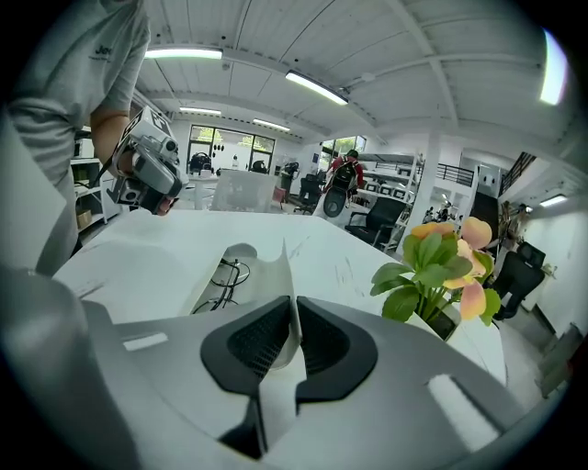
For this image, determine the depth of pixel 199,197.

1301 millimetres.

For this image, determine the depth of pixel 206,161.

1513 millimetres.

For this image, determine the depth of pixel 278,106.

3070 millimetres.

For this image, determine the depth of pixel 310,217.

596 millimetres.

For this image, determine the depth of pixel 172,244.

219 millimetres.

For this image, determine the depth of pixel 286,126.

4190 millimetres.

